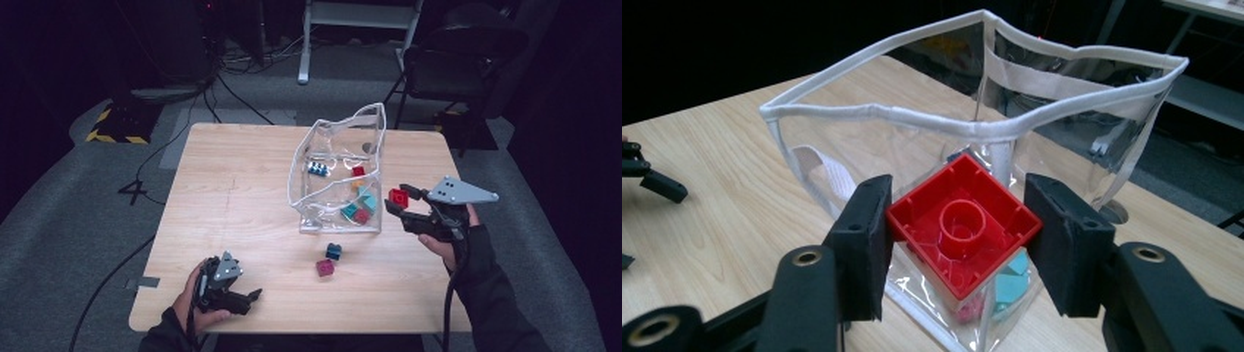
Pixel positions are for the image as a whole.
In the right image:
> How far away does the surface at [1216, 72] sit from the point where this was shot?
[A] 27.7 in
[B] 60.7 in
[B]
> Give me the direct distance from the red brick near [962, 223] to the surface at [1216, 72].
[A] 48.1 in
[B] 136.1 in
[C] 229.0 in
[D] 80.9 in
[D]
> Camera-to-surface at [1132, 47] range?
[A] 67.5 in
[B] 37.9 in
[A]
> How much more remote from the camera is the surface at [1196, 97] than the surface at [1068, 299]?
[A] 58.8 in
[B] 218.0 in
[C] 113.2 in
[A]
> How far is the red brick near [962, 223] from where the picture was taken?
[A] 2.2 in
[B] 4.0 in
[B]
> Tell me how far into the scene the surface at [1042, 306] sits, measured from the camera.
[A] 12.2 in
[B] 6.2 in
[A]
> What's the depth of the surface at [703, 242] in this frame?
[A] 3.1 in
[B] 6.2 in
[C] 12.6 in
[C]
